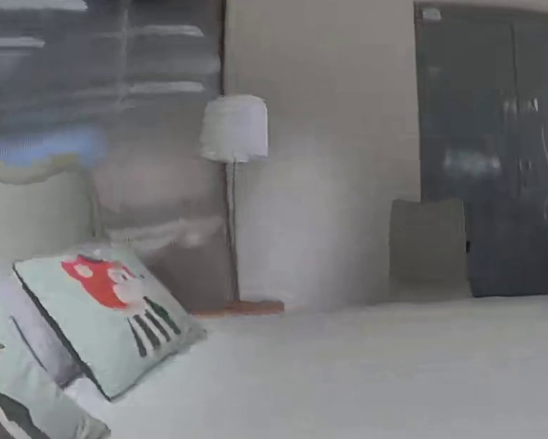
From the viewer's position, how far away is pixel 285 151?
2845 millimetres

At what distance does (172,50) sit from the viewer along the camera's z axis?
7.628 feet

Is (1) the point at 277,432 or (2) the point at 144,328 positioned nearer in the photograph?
(1) the point at 277,432

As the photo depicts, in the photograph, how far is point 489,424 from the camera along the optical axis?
0.477m

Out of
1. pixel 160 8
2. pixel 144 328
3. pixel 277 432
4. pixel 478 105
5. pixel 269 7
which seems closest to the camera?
pixel 277 432

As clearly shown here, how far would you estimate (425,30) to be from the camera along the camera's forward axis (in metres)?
2.586

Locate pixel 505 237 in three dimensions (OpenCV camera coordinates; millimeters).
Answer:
(1600, 76, 2489)

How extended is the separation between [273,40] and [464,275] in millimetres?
2180

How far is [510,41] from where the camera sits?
2422 millimetres

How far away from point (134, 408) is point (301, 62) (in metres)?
2.595

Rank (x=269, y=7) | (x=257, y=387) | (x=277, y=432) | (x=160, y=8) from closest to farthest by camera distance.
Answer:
(x=277, y=432)
(x=257, y=387)
(x=160, y=8)
(x=269, y=7)

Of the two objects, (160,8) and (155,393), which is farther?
(160,8)

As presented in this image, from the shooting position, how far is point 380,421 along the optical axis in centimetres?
55.6

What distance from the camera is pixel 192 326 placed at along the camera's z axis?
3.652ft

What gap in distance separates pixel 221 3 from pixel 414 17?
1463 mm

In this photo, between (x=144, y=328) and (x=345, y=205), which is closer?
(x=144, y=328)

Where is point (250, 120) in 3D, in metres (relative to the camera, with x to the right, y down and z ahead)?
(-0.145, -0.533, 2.180)

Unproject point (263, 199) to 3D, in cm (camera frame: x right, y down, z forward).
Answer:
(-7.5, -14.2, 288.0)

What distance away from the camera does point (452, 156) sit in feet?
8.420

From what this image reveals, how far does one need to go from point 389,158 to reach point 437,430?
2362 millimetres

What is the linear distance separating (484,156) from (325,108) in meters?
1.150

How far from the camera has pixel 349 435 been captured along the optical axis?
1.742ft

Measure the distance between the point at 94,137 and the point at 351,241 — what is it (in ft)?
5.847
